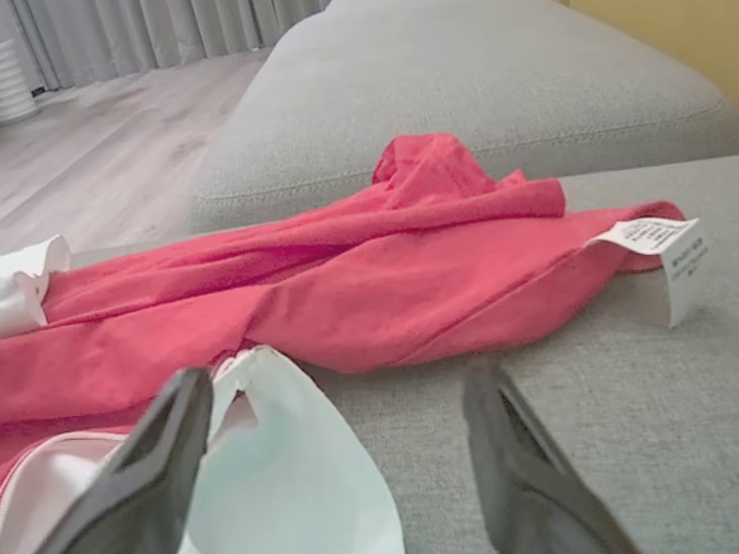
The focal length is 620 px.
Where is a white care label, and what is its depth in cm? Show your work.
Pixel: (663, 237)
Endpoints: (635, 220), (703, 295)
Size in the image = √((703 − 635)² + (295 − 220)²) = 101 px
Real size ≈ 3.9 cm
Distance from the camera = focal length × real size ÷ size in the image = 620 × 3.9 ÷ 101 = 23.9 cm
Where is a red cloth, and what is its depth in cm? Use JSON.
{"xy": [437, 266], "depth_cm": 24.5}
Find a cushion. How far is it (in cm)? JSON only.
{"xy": [472, 60], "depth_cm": 69.7}
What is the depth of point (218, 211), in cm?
60.0
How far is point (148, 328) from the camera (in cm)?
23.9
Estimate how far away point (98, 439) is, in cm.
20.6
